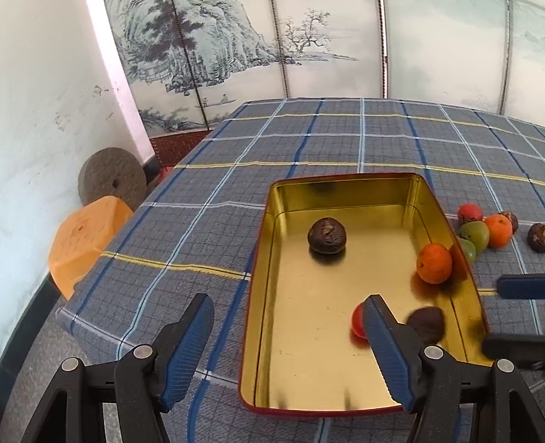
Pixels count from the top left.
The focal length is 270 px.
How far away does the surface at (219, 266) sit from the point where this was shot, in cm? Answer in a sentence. From the lens, the surface at (219, 266) is about 28.6 centimetres away.
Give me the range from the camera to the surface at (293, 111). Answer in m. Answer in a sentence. Seen from the camera, the surface at (293, 111) lies at a depth of 0.605 metres.
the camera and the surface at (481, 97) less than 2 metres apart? Yes.
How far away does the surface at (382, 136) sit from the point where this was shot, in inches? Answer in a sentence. Looking through the camera, the surface at (382, 136) is about 17.7 inches away.
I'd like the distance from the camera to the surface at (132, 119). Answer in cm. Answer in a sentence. Seen from the camera, the surface at (132, 119) lies at a depth of 151.9 centimetres.
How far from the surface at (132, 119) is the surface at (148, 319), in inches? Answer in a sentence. The straight-line distance between the surface at (148, 319) and the surface at (132, 119) is 66.6 inches.
